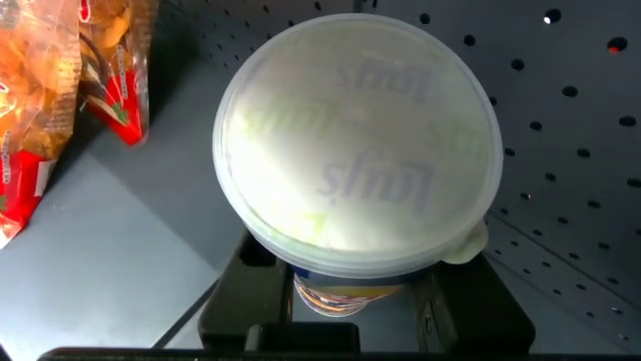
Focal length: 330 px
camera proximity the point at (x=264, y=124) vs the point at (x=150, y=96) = point at (x=264, y=124)
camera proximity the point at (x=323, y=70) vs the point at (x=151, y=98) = point at (x=323, y=70)
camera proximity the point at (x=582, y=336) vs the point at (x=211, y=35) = point at (x=582, y=336)
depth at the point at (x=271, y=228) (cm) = 6.9
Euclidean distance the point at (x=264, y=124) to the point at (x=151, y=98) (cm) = 34.0
